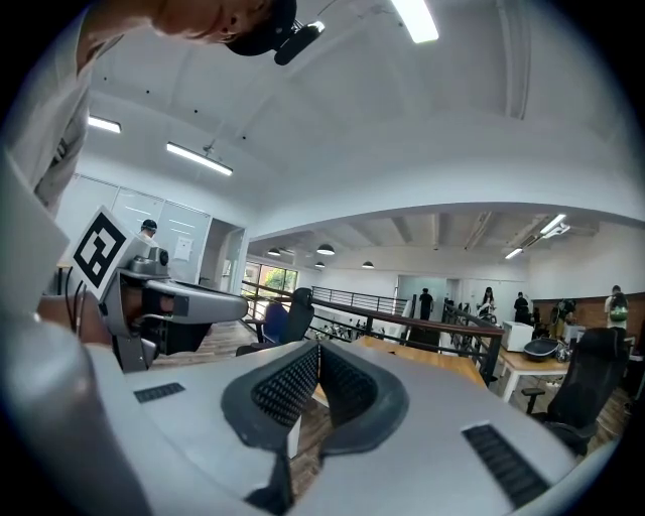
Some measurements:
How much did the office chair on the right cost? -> The photo can't show that.
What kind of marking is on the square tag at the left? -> A blocky black and white pattern
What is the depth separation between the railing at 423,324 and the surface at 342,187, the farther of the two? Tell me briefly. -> Estimated 3.0 feet.
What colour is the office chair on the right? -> Black
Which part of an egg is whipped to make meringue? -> The egg white
